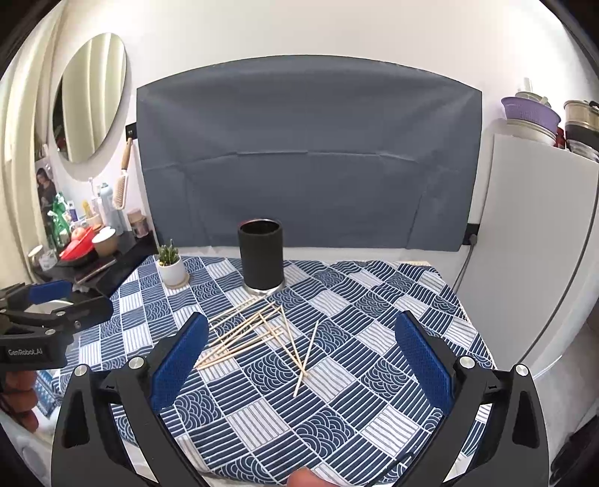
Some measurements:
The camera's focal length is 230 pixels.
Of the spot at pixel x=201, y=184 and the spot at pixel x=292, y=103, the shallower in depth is the spot at pixel x=292, y=103.
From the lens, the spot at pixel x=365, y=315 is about fifty centimetres away.
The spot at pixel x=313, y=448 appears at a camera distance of twenty-four centimetres.
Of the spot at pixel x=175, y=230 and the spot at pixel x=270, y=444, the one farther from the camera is the spot at pixel x=175, y=230.
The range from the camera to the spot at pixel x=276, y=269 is fifty-six centimetres.
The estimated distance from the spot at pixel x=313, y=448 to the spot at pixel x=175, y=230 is seventy-nine centimetres.
